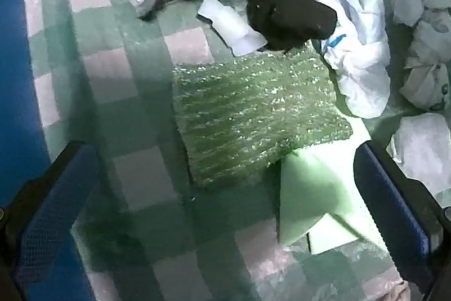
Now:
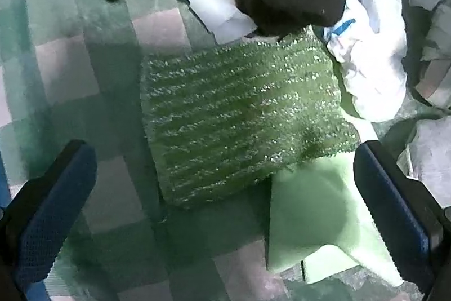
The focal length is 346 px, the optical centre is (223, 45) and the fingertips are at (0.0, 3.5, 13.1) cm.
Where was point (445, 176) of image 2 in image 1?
[423, 157]
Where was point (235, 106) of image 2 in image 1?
[251, 104]
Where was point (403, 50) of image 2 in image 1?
[386, 59]
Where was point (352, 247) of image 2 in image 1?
[349, 215]
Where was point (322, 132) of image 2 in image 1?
[321, 123]
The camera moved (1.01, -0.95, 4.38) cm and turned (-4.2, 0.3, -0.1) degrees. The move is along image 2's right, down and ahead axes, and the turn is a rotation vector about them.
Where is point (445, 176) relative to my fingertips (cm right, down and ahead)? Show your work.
Match in image 1: (423, 157)
Lens distortion: too large to triangulate
Depth by eye ≈ 13.7 cm
Right of the camera ≈ 11.1 cm
Down from the camera ≈ 6.5 cm
Offset = (right, down, depth) - fingertips = (11.1, 6.5, 13.7) - (0.0, 3.5, 13.1) = (11.1, 3.0, 0.6) cm
Would the fingertips close on that exact spot? no
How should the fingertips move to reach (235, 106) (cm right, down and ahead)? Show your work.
Match in image 1: (251, 104)
Lens distortion: small
With the camera's turn undone = (251, 104) rotated by (4.2, -0.3, 0.1) degrees = (249, 78)
Disparity in y = 78 - 106 = -28 px
Pixels from centre = 78 - 45 = 33 px
Depth = (focal length × move down - pixels from centre × move ahead) / disparity = (346 × (-0.95) - 33 × 4.38) / (-28) = (-328.7 - 144.54) / (-28) = -473.24 / (-28) = 16.9 cm
Right of the camera = (x - centre x) × depth / focal length = (235 - 223) × 16.9 / 346 = 0.6 cm
Down from the camera = (y - centre y) × depth / focal length = (106 - 45) × 16.9 / 346 = 3.0 cm
Offset = (right, down, depth) - fingertips = (0.6, 3.0, 16.9) - (0.0, 3.5, 13.1) = (0.6, -0.5, 3.8) cm
Would the fingertips close on that exact spot? no
